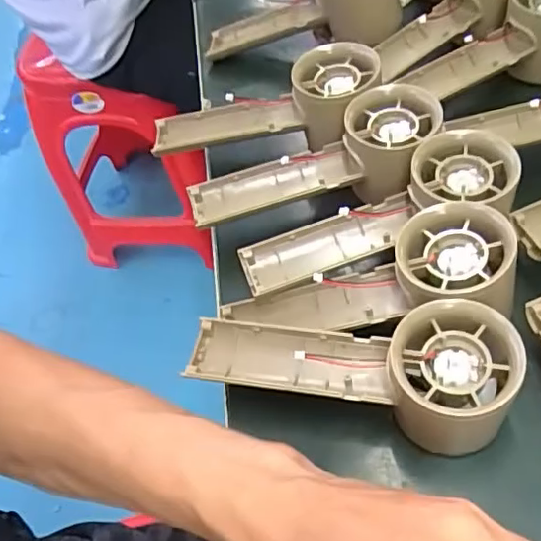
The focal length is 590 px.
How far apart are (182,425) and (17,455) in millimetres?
95

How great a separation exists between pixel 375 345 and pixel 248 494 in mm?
95

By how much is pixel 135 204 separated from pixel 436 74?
1.433 meters

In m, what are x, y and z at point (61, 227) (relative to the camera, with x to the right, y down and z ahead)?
(-0.629, -0.125, 1.869)

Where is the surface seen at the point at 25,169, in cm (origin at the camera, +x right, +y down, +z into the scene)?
(-71.4, -29.2, 181.8)

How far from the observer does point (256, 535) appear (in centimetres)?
22.2

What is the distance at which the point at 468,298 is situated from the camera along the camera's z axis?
0.860ft

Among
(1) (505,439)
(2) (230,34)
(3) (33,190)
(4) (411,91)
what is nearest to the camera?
(1) (505,439)

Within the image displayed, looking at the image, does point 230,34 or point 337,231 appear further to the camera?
point 230,34

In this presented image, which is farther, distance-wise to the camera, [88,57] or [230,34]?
[88,57]

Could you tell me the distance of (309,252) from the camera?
337 mm

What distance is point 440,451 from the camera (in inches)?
10.81

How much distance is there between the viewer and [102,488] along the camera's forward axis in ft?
0.930

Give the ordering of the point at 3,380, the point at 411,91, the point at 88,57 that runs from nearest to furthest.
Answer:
the point at 3,380
the point at 411,91
the point at 88,57

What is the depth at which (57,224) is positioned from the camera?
1.865m

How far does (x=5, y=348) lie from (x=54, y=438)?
0.074 meters

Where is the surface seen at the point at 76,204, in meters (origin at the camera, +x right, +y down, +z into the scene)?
(-0.400, -0.135, 1.281)

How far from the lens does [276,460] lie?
0.251 meters

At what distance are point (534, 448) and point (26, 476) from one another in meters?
0.262

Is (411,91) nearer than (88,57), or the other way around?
(411,91)

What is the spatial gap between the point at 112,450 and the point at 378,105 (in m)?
0.248

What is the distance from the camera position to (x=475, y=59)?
0.412 m

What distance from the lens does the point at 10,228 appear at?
6.227 feet
